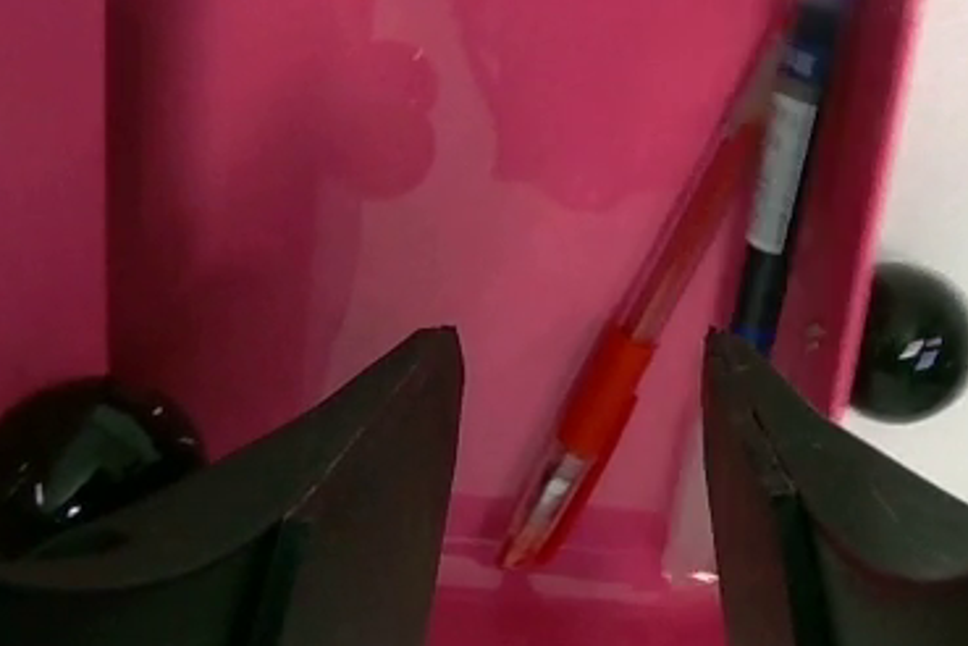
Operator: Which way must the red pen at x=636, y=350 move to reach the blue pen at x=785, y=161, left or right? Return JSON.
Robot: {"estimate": "right"}
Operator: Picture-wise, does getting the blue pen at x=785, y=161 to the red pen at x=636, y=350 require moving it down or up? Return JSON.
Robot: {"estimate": "down"}
